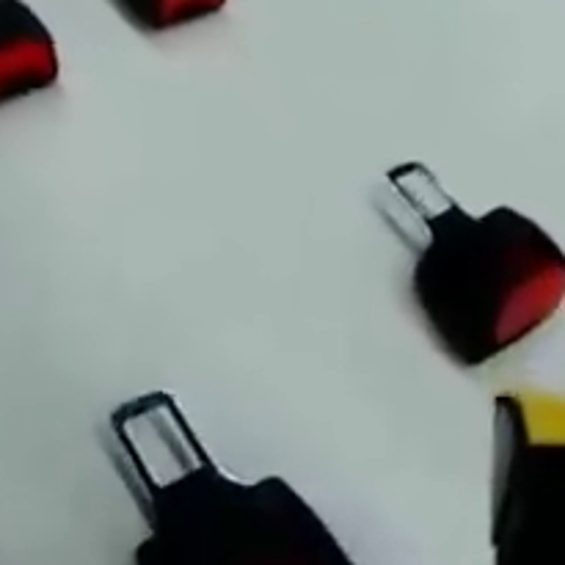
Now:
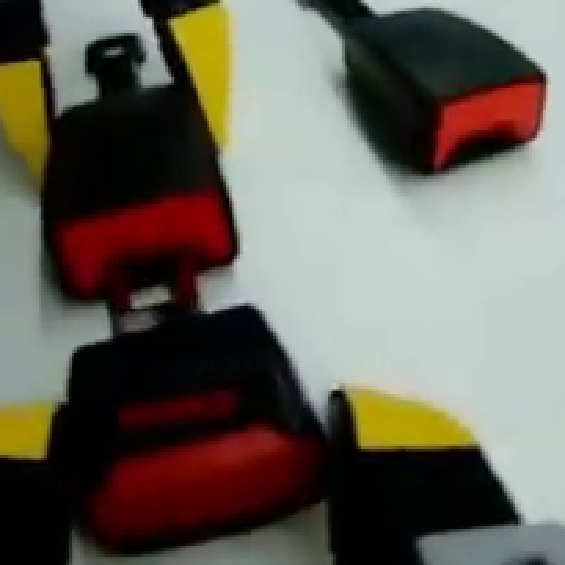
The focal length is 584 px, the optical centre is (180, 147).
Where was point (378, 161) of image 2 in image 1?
[132, 25]
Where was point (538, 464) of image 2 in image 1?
[233, 145]
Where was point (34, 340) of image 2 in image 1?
out of view
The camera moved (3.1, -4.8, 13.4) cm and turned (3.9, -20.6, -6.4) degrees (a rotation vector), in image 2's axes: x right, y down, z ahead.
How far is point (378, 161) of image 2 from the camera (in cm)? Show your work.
Match in image 1: (132, 25)
Lens distortion: too large to triangulate
Estimated depth ~ 18.4 cm
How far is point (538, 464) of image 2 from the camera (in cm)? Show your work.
Match in image 1: (233, 145)
Lens distortion: too large to triangulate
Estimated depth ~ 9.8 cm
